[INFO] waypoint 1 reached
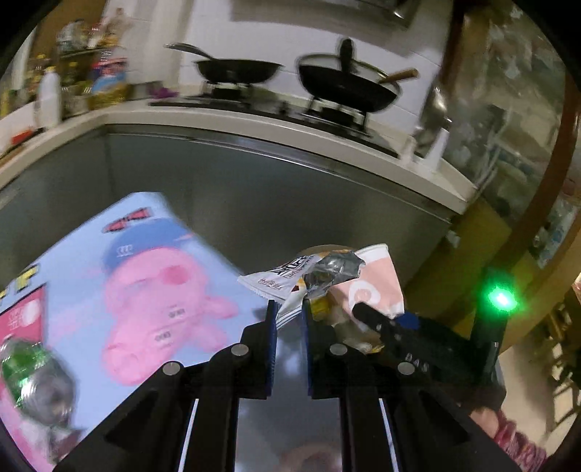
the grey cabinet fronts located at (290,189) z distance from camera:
537 millimeters
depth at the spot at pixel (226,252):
723 millimeters
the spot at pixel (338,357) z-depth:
74 millimeters
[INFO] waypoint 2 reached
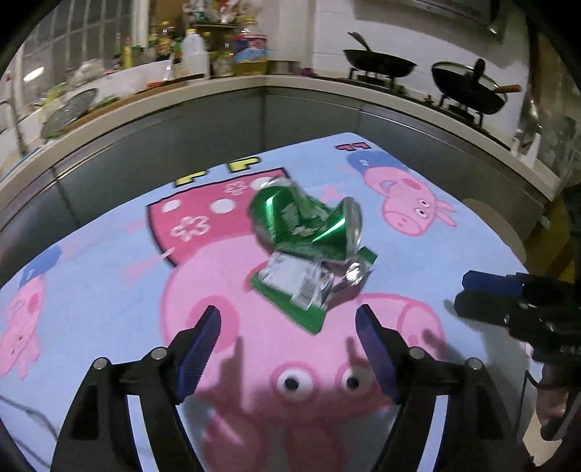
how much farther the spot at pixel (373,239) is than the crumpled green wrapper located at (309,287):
70 millimeters
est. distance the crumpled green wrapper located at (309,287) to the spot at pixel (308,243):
34 millimeters
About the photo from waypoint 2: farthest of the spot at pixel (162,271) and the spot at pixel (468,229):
the spot at pixel (468,229)
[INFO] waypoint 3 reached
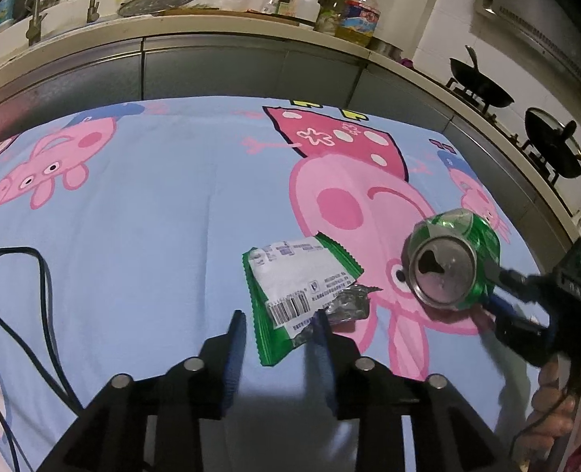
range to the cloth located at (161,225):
151 millimeters
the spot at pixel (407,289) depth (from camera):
173 millimeters
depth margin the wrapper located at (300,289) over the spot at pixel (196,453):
99 millimeters
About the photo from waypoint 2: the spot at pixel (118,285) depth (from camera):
172 millimeters
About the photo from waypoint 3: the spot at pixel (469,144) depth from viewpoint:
595 millimeters
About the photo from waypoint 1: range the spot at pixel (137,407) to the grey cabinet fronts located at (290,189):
534 millimeters
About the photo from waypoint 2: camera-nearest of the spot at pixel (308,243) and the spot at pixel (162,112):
the spot at pixel (308,243)
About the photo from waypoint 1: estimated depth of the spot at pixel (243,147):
491 millimeters
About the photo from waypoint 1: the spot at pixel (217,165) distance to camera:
531 millimeters
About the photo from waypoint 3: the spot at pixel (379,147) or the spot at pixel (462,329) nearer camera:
the spot at pixel (462,329)
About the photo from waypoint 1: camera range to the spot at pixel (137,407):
44 millimeters
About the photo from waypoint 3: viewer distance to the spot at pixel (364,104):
827 millimeters
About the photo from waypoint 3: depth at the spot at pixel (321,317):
119 millimeters
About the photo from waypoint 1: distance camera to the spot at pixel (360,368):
66 millimeters
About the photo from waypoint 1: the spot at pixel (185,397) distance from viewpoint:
61 millimeters
